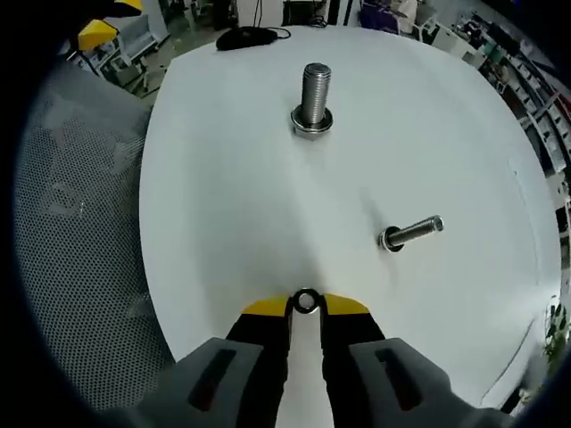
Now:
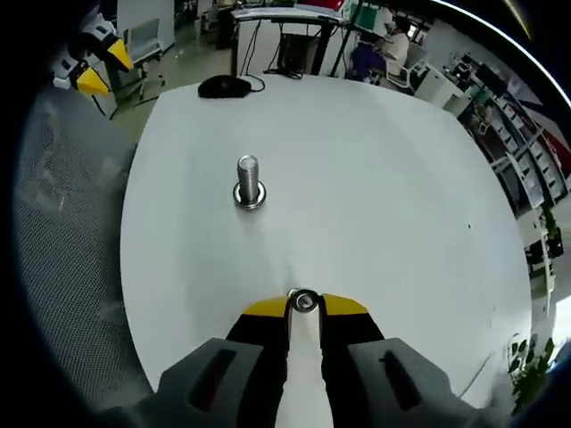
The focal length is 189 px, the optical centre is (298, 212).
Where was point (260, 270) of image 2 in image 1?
[338, 211]
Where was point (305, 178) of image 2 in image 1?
[365, 108]
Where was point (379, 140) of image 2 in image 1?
[422, 80]
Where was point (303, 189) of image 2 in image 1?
[367, 118]
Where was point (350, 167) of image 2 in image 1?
[405, 101]
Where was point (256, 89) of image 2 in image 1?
[282, 36]
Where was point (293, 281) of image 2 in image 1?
[379, 221]
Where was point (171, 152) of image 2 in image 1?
[197, 100]
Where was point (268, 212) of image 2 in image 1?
[333, 142]
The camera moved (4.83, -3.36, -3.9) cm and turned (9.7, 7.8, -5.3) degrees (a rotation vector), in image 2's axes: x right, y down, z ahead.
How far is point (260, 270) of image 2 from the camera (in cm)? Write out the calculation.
In image 1: (338, 211)
Lens distortion: small
Corrected for the turn = (338, 211) rotated by (-9.7, -7.8, 5.3) degrees = (311, 246)
Parallax in x = 311 − 260 = 51 px
Pixels from centre = 311 − 298 = 13 px
Depth = (focal length × move right − pixels from centre × move ahead) ÷ parallax = (189 × 4.83 − 13 × (-3.9)) ÷ 51 = (912.87 − (-50.7)) ÷ 51 = 963.57 ÷ 51 = 18.9 cm
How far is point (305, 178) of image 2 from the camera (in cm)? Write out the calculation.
In image 1: (365, 108)
Lens distortion: too large to triangulate
Estimated depth ≈ 24.3 cm
